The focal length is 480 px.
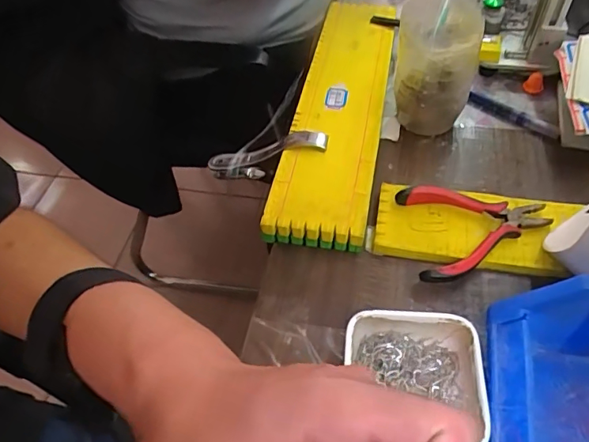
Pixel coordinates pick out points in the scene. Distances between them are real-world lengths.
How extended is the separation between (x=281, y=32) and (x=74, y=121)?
0.362 m

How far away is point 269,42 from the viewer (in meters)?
0.729

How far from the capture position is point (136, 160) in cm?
83.4

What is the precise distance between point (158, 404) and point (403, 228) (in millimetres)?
239

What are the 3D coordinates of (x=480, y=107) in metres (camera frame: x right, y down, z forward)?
(0.189, -0.116, 0.474)

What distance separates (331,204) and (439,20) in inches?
7.25

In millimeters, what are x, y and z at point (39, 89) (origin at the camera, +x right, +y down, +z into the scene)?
(-392, -203, 762)

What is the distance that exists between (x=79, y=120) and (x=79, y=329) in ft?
2.074

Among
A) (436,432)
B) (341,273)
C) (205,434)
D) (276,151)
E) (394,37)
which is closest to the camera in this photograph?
(436,432)

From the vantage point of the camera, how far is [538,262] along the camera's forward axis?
1.124 feet

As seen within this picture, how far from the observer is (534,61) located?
473 mm

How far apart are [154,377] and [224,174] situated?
0.978 ft

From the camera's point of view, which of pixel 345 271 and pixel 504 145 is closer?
pixel 345 271

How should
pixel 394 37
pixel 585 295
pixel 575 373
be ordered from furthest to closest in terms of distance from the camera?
1. pixel 394 37
2. pixel 575 373
3. pixel 585 295

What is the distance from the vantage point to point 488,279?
34.9 centimetres

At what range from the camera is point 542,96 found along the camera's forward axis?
1.541ft

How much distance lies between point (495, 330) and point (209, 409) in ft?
0.641

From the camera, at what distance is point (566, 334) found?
29.0 cm

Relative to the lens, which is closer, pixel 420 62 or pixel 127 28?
pixel 420 62

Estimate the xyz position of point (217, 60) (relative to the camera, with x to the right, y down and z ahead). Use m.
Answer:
(-0.106, -0.222, 0.668)

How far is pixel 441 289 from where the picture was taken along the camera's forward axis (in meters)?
0.347

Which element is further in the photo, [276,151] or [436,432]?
[276,151]

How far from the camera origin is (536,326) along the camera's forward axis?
28.9 centimetres
